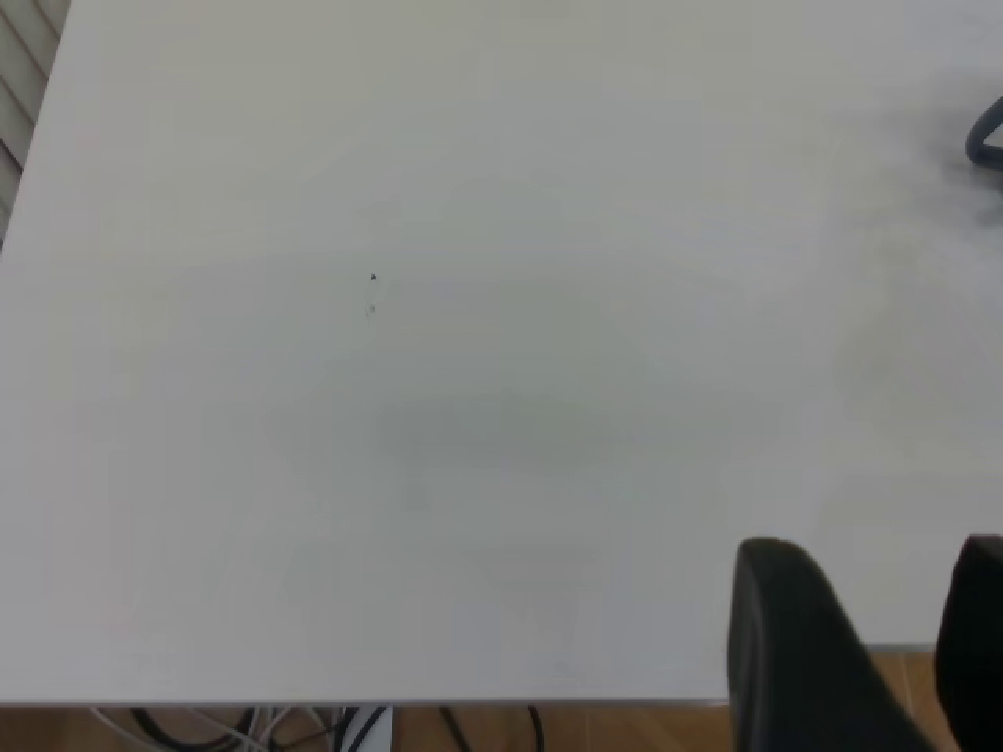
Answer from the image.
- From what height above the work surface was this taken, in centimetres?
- 45.9 cm
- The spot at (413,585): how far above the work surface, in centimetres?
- 0.0 cm
